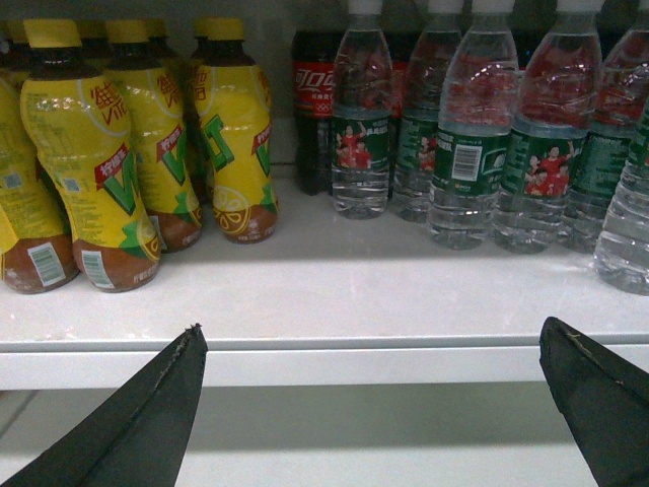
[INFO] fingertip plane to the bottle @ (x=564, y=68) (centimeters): 28
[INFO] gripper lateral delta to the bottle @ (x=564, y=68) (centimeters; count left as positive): -18
